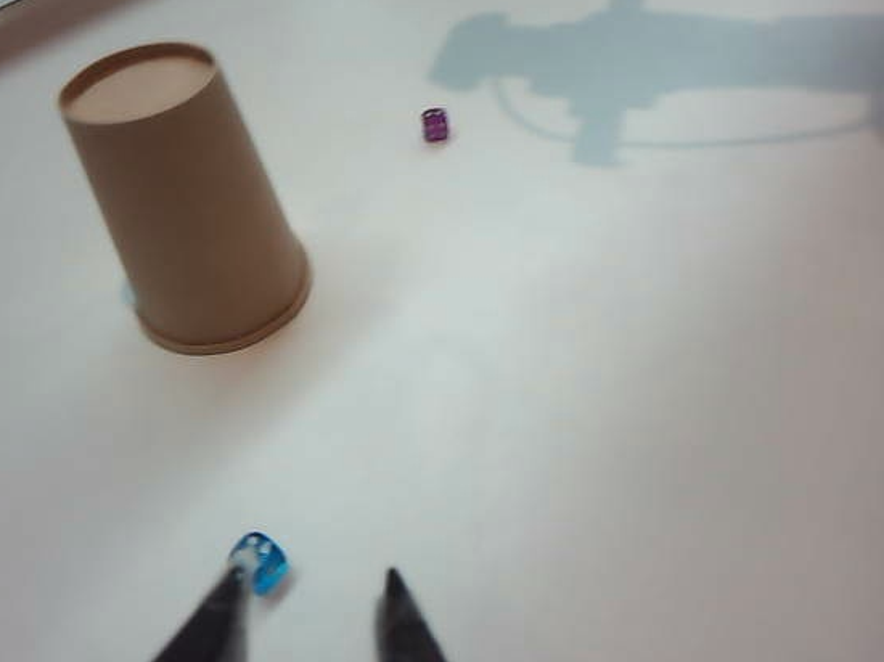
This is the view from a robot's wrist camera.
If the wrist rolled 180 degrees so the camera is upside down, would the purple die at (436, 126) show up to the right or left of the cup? left
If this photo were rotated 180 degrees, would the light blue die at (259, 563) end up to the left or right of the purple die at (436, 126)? right
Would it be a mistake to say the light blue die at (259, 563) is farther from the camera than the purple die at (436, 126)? yes
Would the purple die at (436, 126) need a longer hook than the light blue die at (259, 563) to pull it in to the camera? yes
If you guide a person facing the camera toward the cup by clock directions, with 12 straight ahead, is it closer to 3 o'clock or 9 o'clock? 3 o'clock
